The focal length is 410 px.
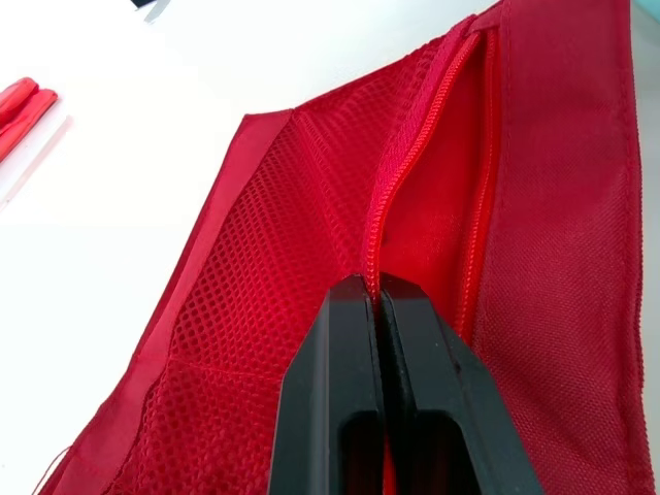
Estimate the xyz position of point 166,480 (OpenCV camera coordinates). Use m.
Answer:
(-0.042, 0.059, 0.102)

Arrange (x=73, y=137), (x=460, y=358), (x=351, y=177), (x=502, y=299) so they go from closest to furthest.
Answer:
1. (x=460, y=358)
2. (x=502, y=299)
3. (x=351, y=177)
4. (x=73, y=137)

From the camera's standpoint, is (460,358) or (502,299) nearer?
(460,358)

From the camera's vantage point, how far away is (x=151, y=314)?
16.5cm

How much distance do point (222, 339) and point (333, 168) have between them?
0.07 m

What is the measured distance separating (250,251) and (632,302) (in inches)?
4.14

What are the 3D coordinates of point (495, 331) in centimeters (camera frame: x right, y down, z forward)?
(3.7, 1.9, 9.2)

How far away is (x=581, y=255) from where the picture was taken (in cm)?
9.4

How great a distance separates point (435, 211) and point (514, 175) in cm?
2.4

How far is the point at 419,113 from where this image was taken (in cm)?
10.4

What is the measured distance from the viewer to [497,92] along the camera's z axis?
117 mm

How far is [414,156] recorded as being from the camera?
0.319ft

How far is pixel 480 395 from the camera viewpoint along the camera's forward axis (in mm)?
60

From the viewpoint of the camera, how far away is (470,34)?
11.9cm

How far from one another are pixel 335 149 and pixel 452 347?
0.293 ft

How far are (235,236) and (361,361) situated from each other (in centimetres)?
9.1

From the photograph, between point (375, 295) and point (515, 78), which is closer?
point (375, 295)

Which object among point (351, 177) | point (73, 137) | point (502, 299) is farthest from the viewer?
point (73, 137)

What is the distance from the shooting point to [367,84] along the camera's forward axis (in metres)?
0.14

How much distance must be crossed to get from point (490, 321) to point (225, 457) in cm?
7.4

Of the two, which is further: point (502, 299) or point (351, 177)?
point (351, 177)

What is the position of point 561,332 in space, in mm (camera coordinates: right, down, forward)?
(50, 18, 87)

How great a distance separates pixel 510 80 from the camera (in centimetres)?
11.7
